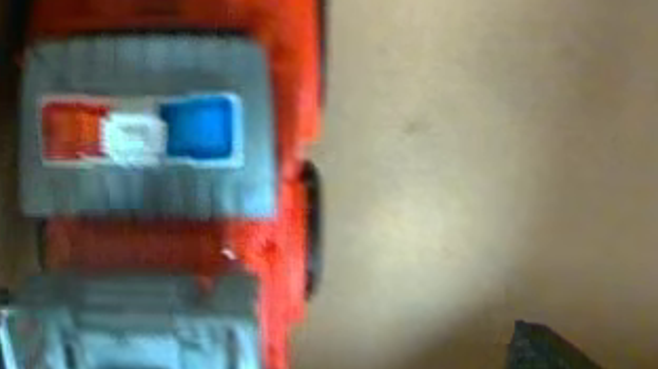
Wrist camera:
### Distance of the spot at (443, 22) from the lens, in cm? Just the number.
16.8

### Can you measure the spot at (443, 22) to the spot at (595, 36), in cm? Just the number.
3.7

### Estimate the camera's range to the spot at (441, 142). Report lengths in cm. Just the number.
17.8

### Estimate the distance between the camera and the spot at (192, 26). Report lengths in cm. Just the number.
10.8

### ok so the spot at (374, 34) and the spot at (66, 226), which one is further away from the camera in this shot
spot at (374, 34)

